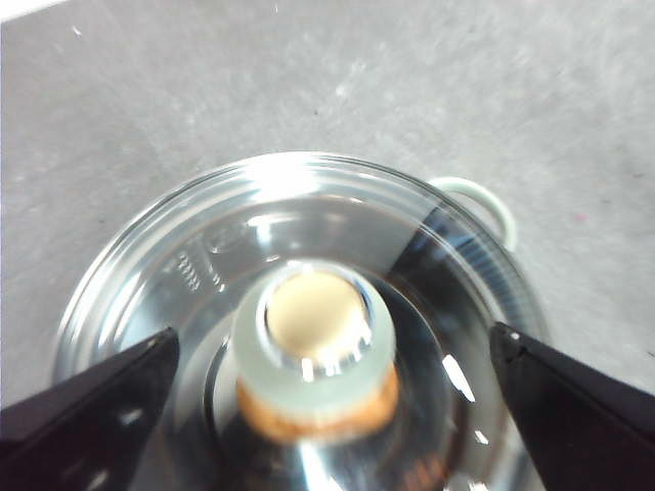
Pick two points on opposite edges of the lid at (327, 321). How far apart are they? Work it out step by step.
True span ≈ 24.4 cm
Opposite edges: (63, 319), (543, 324)
Apparent span = √((543 - 63)² + (324 - 319)²) = 480 px
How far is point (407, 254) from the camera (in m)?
0.30
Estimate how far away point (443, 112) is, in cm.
50.1
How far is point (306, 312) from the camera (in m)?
0.18
